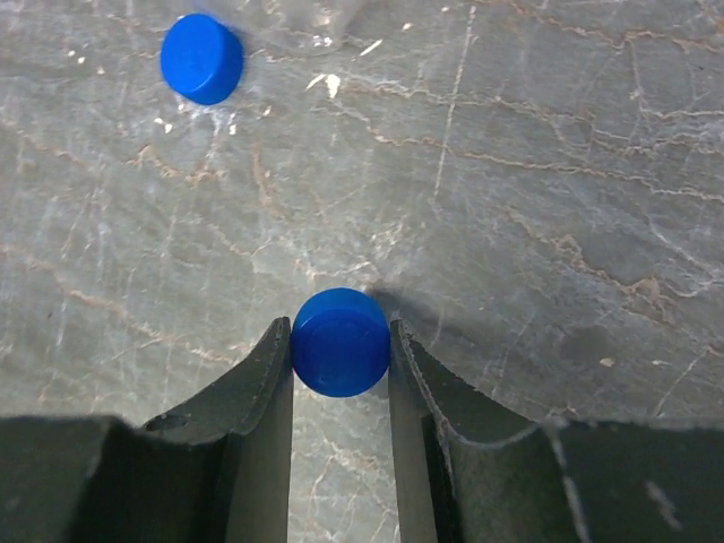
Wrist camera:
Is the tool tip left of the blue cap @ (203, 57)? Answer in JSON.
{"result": false}

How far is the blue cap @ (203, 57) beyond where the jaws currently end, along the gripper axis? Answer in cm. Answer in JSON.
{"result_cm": 8.7}

